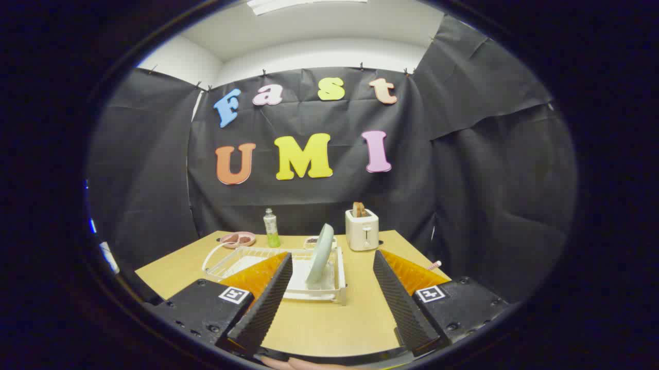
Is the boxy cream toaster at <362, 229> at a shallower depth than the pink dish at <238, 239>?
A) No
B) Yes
B)
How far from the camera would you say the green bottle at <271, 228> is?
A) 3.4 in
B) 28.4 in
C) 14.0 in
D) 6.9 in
B)
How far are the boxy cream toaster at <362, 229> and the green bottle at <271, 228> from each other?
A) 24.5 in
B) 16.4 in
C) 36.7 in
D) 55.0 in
B)
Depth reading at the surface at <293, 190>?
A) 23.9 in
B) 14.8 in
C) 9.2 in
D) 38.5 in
D)
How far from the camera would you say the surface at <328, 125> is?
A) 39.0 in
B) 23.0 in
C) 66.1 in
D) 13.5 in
A)
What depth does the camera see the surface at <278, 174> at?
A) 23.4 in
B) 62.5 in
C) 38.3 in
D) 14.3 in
C)
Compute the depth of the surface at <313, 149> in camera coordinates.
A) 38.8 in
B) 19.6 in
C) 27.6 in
A)
